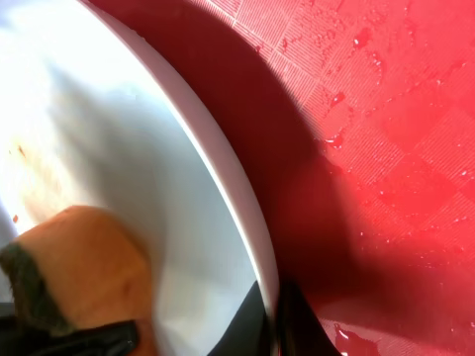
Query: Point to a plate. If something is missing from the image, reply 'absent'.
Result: (21, 152)
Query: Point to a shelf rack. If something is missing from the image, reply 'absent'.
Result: absent
